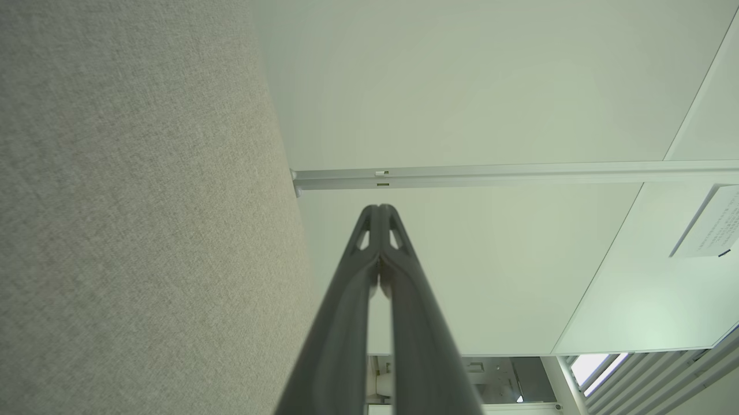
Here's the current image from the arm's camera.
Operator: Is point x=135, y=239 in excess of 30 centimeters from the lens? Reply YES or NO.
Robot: NO.
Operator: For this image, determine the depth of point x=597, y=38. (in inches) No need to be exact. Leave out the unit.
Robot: 21
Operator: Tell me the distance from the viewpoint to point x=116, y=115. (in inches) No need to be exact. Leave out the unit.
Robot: 5
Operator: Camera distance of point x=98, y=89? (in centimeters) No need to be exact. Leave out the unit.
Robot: 13
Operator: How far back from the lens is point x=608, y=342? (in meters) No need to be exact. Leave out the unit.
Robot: 1.09
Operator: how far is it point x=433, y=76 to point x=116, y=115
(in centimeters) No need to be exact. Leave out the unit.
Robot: 57
